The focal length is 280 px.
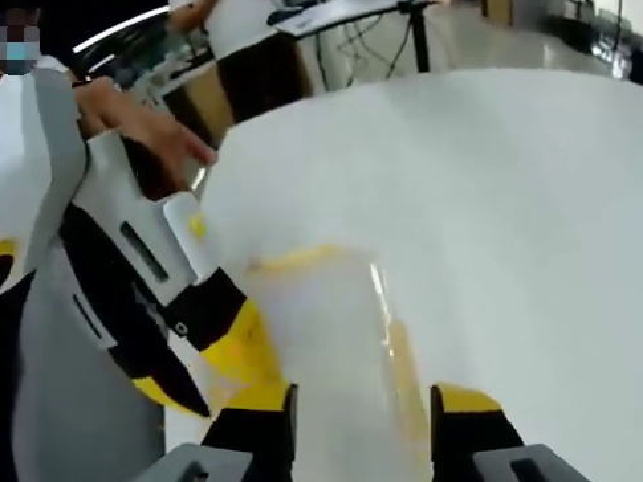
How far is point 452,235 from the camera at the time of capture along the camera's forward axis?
22.4 cm

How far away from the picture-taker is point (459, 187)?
0.827 ft

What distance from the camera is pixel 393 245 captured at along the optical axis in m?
0.237

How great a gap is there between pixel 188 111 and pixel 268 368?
6.807 feet

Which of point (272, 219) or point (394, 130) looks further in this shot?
point (394, 130)

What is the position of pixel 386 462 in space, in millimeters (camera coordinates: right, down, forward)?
(38, 146, 140)

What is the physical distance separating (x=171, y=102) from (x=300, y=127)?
1.740 metres

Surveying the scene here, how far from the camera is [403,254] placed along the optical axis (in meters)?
0.229

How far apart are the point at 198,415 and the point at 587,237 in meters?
0.339

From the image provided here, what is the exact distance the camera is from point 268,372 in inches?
4.28

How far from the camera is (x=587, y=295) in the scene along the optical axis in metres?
0.146

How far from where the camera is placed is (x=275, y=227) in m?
0.300

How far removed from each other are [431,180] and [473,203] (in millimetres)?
51

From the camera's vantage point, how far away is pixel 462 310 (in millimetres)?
185

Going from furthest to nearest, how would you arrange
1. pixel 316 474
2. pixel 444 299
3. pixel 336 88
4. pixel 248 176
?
1. pixel 336 88
2. pixel 248 176
3. pixel 444 299
4. pixel 316 474

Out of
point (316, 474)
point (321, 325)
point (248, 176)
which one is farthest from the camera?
point (248, 176)

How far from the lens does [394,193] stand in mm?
273

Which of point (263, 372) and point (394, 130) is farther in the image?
point (394, 130)

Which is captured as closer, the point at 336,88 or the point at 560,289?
the point at 560,289

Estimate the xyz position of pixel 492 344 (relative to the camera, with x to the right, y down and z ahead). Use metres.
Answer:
(0.119, 0.072, 0.161)

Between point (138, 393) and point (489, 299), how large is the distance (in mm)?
359

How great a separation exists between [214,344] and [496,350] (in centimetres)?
17.8

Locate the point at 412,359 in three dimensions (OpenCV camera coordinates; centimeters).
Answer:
(6.3, 8.3, 17.7)
